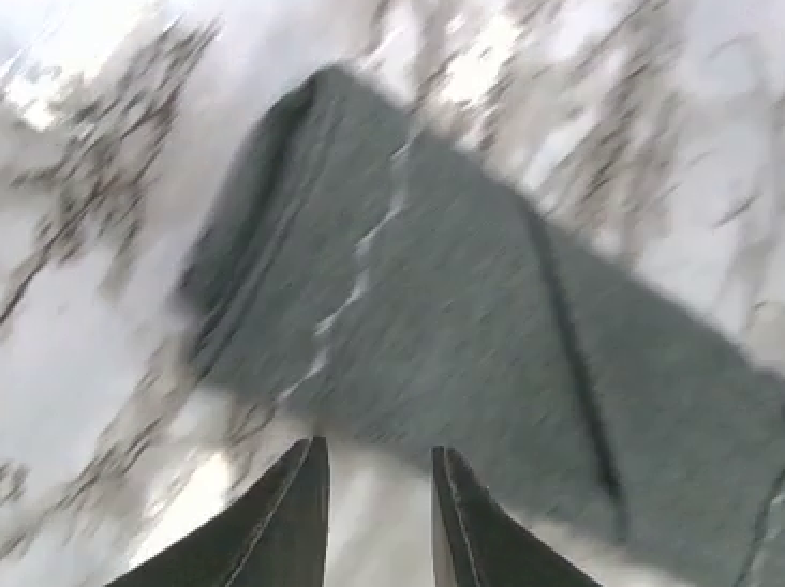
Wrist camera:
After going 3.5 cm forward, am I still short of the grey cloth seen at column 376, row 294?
Yes

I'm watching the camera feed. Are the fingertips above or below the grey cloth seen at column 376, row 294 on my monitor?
Below

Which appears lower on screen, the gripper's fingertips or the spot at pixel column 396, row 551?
The spot at pixel column 396, row 551

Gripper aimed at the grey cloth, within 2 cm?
No

